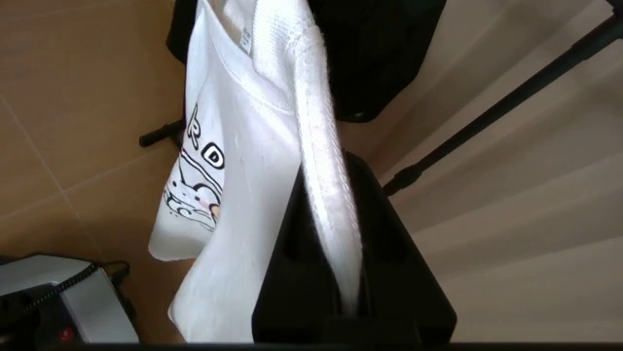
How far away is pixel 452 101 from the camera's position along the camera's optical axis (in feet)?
2.44

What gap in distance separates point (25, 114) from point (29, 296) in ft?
2.26

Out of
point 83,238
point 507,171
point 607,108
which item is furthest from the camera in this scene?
point 83,238

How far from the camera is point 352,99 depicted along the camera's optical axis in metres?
0.74

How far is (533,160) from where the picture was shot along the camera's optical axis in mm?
669

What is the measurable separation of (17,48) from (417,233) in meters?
1.63

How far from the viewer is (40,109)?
1.12 metres

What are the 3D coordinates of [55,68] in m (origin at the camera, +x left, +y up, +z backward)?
(1.002, 0.421, -1.203)

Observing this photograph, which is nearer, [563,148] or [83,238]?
[563,148]

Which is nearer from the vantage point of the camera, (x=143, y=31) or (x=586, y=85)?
(x=586, y=85)

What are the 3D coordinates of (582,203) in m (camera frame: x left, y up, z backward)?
(-0.563, -0.056, -0.642)

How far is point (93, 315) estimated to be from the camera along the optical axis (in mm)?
802

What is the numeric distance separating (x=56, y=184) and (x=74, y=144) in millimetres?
163

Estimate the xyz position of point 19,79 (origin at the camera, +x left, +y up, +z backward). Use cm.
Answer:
(107.6, 35.7, -113.1)

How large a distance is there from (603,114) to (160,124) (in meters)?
1.36

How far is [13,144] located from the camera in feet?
3.39

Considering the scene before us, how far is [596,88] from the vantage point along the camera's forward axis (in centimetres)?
52.4

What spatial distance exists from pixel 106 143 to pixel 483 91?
4.108 feet

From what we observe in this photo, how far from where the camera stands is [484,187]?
79.9 centimetres

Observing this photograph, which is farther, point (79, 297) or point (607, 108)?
point (79, 297)

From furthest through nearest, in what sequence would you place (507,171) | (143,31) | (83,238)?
(143,31)
(83,238)
(507,171)

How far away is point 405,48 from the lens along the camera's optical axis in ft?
2.00

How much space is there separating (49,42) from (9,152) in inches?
20.10
